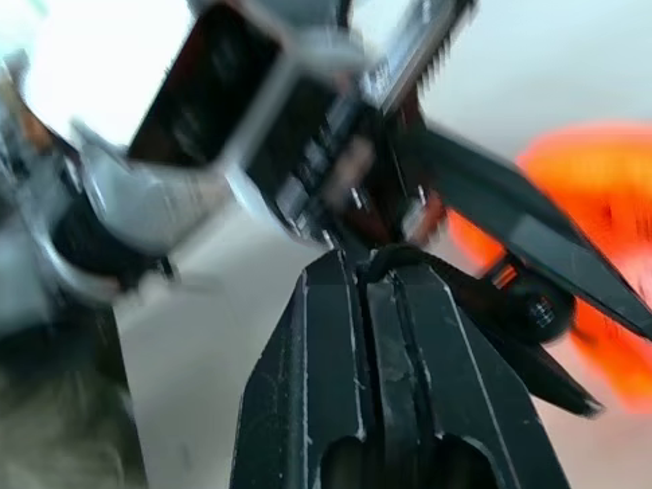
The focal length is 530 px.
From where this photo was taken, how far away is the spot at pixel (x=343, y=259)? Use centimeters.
About 8.7 centimeters
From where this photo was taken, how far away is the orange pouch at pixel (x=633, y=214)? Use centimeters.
About 20.8 centimeters
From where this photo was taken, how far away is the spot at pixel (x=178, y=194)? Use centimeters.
About 24.0 centimeters
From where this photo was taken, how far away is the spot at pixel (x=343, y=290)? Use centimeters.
About 7.8 centimeters
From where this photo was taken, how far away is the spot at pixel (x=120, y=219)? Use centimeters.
About 24.0 centimeters
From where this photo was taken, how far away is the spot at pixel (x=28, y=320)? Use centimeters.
About 29.5 centimeters
